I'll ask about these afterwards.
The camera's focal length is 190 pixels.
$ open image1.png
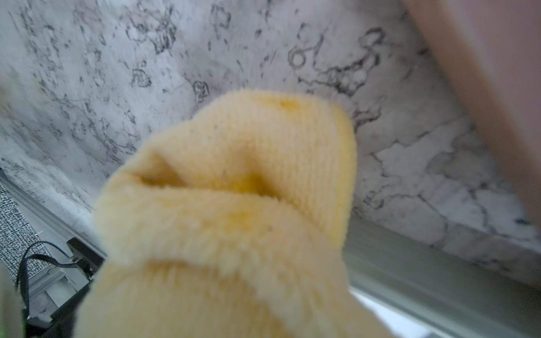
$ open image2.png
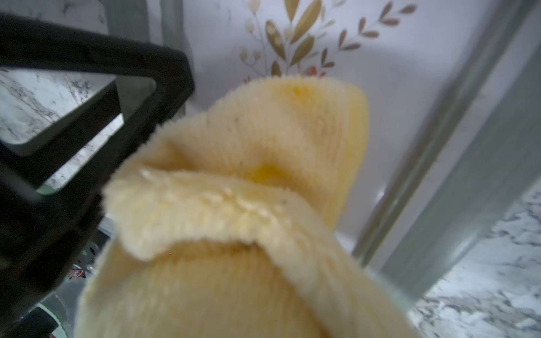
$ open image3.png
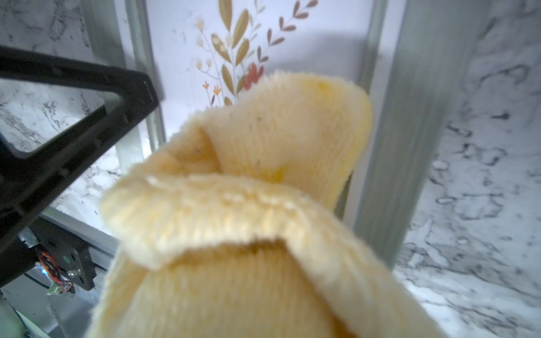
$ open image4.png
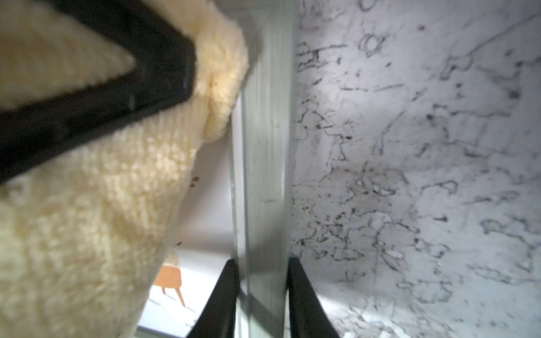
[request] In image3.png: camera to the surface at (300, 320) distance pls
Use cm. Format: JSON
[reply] {"result_cm": 4.4}
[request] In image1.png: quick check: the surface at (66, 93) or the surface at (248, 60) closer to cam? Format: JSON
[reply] {"result": "surface at (248, 60)"}
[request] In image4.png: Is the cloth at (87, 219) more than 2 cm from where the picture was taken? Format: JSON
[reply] {"result": true}
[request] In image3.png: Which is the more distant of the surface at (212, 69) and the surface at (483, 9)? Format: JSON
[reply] {"result": "surface at (212, 69)"}
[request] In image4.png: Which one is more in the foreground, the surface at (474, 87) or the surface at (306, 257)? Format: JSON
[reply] {"result": "surface at (474, 87)"}
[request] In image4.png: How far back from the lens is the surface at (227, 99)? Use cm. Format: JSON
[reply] {"result_cm": 6.1}
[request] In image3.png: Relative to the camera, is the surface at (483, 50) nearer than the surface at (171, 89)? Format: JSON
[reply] {"result": true}
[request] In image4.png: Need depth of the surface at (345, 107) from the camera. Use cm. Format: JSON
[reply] {"result_cm": 7.4}
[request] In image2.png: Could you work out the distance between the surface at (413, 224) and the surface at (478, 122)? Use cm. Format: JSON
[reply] {"result_cm": 4.9}
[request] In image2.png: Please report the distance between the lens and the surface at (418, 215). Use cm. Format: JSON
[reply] {"result_cm": 9.1}
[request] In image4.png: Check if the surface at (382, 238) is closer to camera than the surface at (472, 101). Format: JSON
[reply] {"result": false}
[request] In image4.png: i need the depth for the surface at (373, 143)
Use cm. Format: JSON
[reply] {"result_cm": 7.6}
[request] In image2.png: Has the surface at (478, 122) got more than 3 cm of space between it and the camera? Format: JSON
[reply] {"result": true}
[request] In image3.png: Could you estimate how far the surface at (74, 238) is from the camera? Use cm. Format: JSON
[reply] {"result_cm": 21.2}
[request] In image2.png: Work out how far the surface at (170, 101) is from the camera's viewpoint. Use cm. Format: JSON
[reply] {"result_cm": 8.4}
